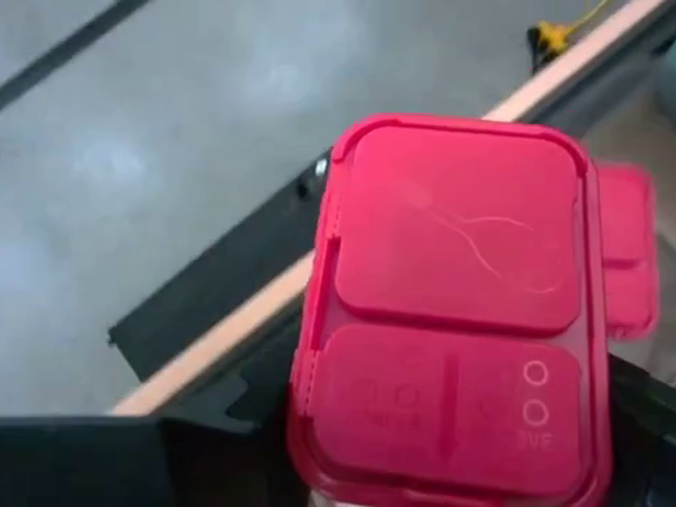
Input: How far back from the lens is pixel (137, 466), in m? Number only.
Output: 0.04
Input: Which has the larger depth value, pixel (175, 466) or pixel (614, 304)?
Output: pixel (614, 304)
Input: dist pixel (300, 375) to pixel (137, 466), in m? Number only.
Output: 0.03
